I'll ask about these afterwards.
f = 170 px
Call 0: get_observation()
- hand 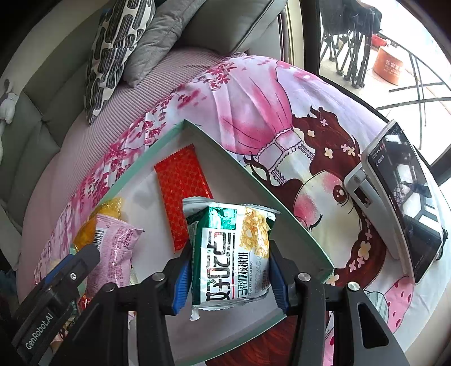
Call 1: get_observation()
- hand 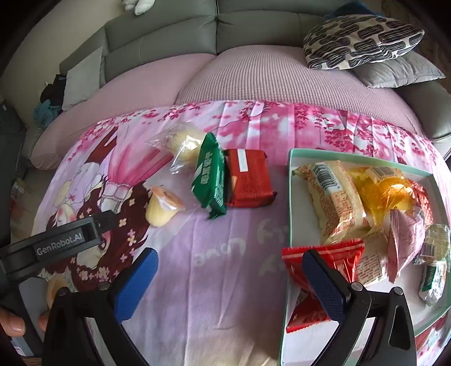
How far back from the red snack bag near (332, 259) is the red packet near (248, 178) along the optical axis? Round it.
0.07m

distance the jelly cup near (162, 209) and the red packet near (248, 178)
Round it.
0.09m

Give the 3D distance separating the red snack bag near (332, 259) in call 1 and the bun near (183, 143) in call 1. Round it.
0.19m

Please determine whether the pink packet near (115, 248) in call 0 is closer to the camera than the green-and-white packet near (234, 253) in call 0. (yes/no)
no

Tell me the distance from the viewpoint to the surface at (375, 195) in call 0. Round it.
0.13m

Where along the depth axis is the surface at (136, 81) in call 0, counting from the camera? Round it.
0.32m

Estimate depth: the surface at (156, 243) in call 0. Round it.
0.18m

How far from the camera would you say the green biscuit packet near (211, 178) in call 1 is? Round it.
0.16m

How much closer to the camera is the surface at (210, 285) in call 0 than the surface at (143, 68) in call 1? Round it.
0.50m

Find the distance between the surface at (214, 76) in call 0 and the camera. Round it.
0.26m

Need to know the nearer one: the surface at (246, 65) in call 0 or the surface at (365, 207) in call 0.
the surface at (365, 207) in call 0

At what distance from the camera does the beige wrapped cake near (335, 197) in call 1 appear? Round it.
0.13m

